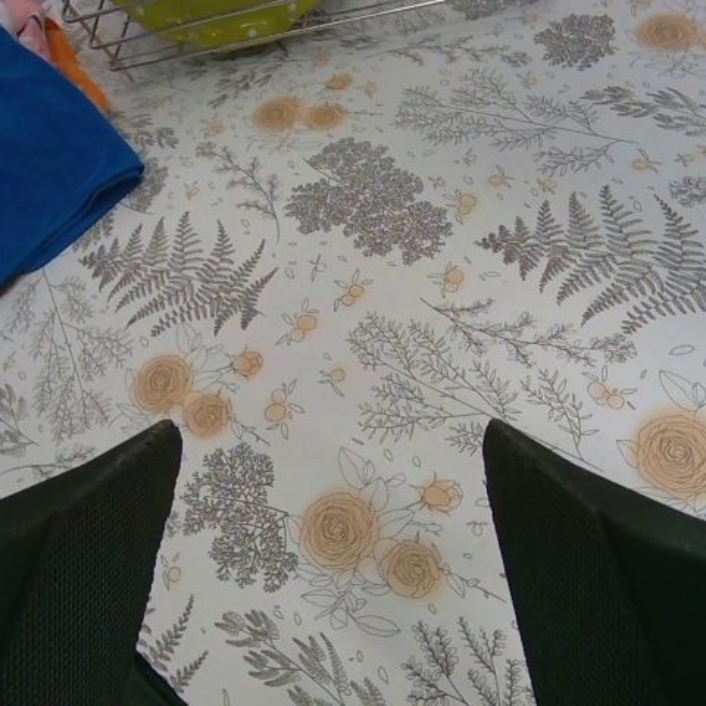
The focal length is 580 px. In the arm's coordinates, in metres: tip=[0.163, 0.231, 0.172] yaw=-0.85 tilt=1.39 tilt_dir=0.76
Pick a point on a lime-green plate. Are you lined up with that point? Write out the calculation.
Lime-green plate: at (243, 28)
Spot straight below the gripper: (405, 553)
Gap right in the picture ≈ -0.103 m
Gap up in the picture ≈ 0.410 m
Picture right, in the arm's axes = (cos(yaw), sin(yaw)) = (cos(-0.85), sin(-0.85)) = (0.660, -0.751)
Picture up, in the arm's axes = (-sin(yaw), cos(yaw)) = (0.751, 0.660)
Move = gap right * picture right + gap up * picture up = -0.103 * (0.660, -0.751) + 0.410 * (0.751, 0.660) = (0.240, 0.348) m
Target = tip + move = (0.163, 0.231) + (0.240, 0.348) = (0.403, 0.579) m
Length of the move = sqrt(0.240^2 + 0.348^2) = 0.423 m
Lined up (within 0.02 m)? 0.423 >= 0.02, so no
